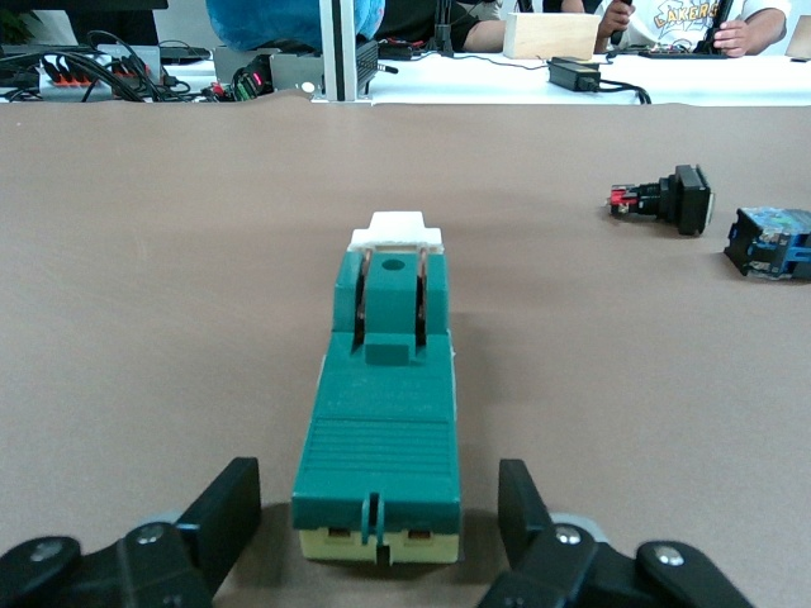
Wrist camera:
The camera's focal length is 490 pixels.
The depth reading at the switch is 145 mm.
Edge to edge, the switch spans 42 mm.
